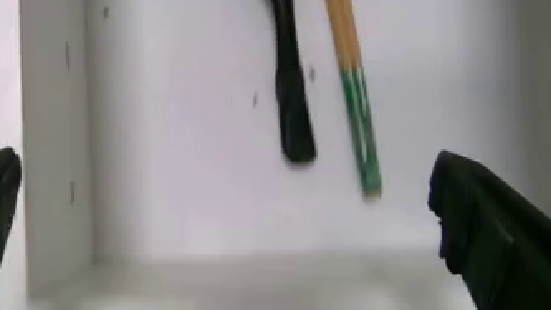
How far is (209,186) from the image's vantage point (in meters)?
0.30

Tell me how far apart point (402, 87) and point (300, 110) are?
60 mm

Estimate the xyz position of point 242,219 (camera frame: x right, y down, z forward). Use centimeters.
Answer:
(-2.0, 3.7, 30.3)

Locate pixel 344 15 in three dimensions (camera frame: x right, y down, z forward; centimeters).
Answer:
(3.6, -7.6, 31.0)

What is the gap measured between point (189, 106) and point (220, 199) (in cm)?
5.6

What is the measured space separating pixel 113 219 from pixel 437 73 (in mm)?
197

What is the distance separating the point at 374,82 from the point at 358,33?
0.094 feet

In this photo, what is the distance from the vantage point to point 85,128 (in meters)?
0.29

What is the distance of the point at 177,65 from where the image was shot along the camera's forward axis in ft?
1.00

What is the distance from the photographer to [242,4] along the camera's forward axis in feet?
1.02

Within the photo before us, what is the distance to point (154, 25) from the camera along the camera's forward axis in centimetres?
30.6

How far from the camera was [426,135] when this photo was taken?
1.023ft

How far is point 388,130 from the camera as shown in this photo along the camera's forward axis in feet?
1.02

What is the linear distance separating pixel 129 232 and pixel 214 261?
5.1 cm

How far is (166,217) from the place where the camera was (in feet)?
0.98

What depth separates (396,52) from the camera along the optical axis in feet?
1.03

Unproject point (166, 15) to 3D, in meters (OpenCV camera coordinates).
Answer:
(-0.063, -0.079, 0.307)

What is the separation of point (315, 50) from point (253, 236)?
0.11 metres
